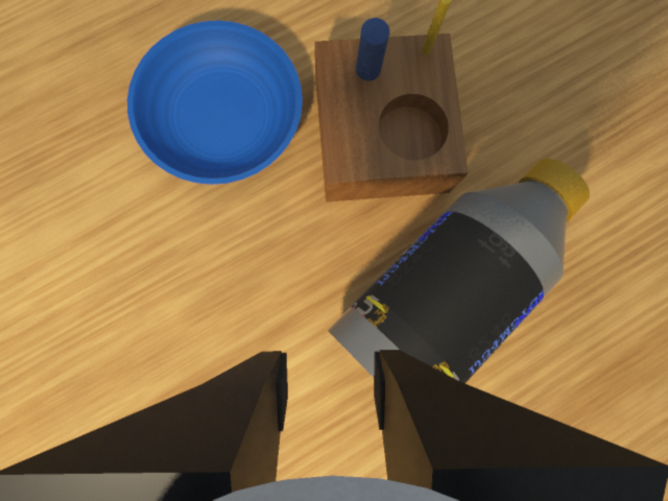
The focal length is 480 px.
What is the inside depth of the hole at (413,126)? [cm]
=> about 1.4 cm
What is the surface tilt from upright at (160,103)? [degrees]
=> about 51 degrees
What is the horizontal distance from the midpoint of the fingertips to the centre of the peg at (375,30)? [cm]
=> about 13.8 cm
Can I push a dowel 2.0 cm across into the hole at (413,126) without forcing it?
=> yes
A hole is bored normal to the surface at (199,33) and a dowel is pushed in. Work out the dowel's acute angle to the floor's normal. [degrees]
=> about 59 degrees
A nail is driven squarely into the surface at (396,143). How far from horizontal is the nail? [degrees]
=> about 90 degrees
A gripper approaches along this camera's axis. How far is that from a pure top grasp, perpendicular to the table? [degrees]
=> about 9 degrees
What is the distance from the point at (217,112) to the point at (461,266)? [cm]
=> about 15.6 cm
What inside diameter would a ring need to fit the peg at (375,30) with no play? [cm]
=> about 1.2 cm
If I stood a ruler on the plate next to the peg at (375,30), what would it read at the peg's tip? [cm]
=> about 3.1 cm
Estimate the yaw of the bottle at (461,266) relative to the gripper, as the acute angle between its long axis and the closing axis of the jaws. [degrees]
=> about 44 degrees
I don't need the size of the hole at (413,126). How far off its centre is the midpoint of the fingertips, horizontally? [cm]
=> about 11.5 cm
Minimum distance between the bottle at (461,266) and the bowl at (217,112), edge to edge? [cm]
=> about 7.9 cm
